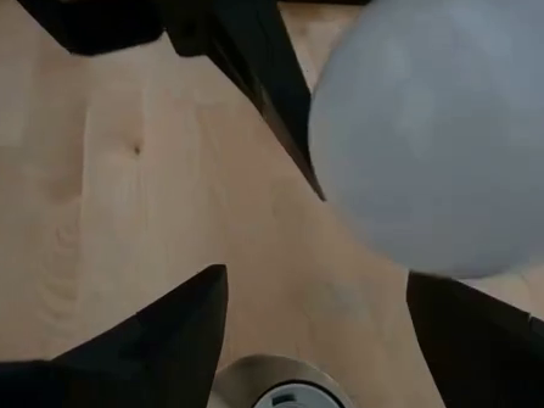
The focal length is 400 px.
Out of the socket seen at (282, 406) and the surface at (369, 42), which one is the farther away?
socket seen at (282, 406)
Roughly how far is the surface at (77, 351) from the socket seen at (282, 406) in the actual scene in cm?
9.8
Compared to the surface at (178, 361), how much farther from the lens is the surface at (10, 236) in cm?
17.9
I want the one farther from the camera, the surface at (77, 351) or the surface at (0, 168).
surface at (0, 168)
